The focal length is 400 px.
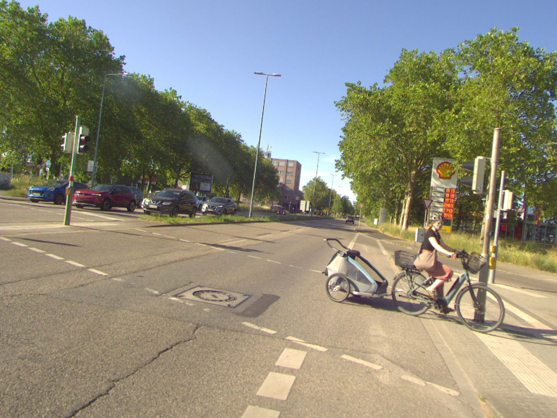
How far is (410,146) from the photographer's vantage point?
108 feet

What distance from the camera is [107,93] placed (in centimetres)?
4366

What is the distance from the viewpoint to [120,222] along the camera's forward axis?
53.0 ft

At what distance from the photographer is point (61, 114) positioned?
128ft

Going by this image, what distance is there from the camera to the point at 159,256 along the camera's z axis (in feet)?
30.8

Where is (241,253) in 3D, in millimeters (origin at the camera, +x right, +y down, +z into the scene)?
(-1110, 1273, 12223)

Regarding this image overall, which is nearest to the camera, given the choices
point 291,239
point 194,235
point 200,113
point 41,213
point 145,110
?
point 194,235

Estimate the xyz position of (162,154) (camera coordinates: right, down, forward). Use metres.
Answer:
(-15.10, -6.84, 53.94)

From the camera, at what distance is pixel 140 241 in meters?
11.3

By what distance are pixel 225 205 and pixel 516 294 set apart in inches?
969

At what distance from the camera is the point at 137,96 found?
49009 mm

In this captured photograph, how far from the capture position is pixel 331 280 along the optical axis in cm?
736

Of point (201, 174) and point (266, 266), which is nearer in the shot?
point (266, 266)

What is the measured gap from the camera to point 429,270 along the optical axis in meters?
6.47

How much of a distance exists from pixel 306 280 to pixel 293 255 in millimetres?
4500

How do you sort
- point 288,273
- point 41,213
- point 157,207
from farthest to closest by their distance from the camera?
1. point 157,207
2. point 41,213
3. point 288,273

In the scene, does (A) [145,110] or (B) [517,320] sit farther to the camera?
(A) [145,110]

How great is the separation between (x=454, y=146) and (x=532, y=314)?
20.5 metres

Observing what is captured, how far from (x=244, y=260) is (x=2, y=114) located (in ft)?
121

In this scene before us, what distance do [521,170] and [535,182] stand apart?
17.5ft

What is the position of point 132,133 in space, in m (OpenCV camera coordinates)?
(-16.08, -8.04, 45.83)

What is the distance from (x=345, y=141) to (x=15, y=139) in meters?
33.5
